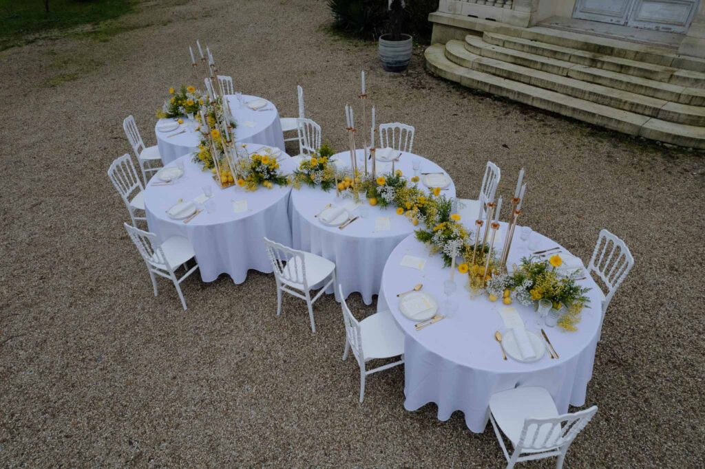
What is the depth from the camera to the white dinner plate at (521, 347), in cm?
302.9
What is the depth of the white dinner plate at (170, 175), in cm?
514.1
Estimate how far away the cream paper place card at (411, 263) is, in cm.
383.0
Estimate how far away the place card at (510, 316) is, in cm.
325.0
